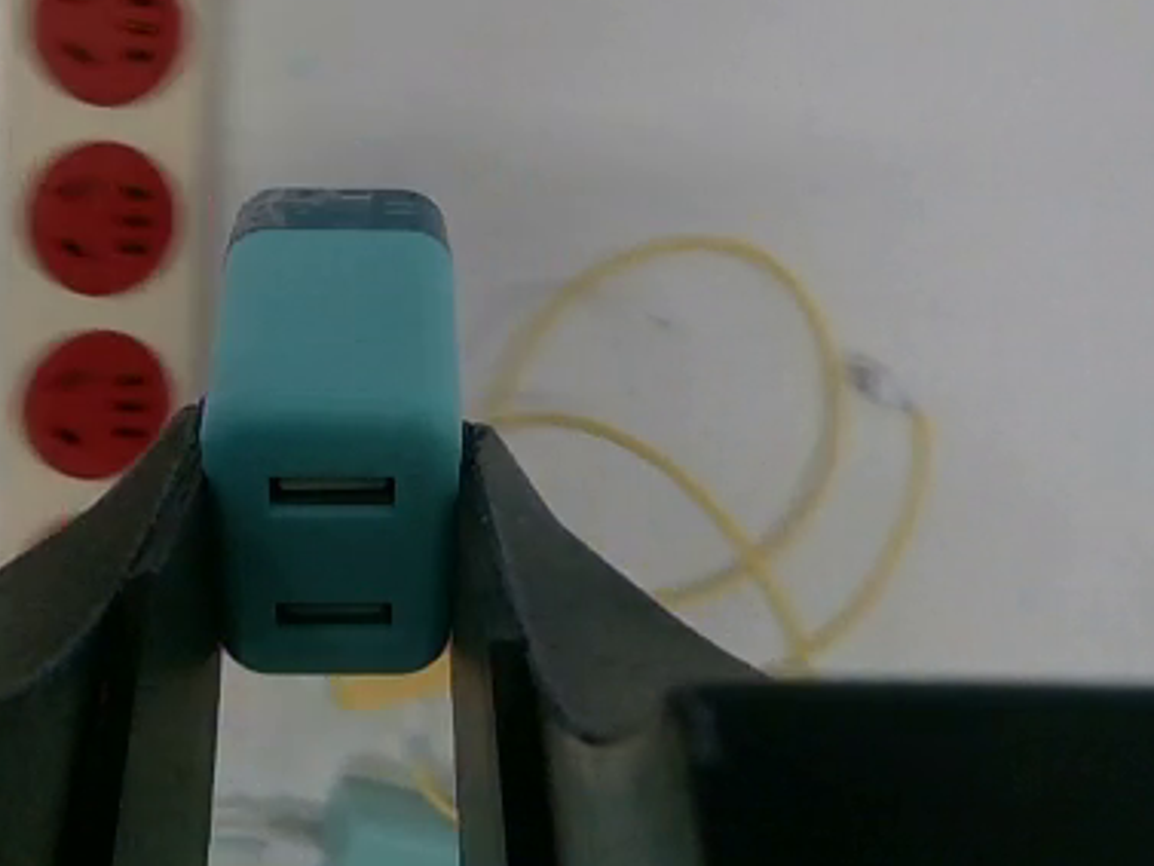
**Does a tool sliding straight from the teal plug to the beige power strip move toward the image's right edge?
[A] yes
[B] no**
[B] no

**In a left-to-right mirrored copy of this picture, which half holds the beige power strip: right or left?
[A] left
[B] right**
[B] right

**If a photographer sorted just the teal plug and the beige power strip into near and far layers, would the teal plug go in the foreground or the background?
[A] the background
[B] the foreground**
[B] the foreground

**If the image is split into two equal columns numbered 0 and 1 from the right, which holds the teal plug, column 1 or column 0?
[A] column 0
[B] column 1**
[B] column 1

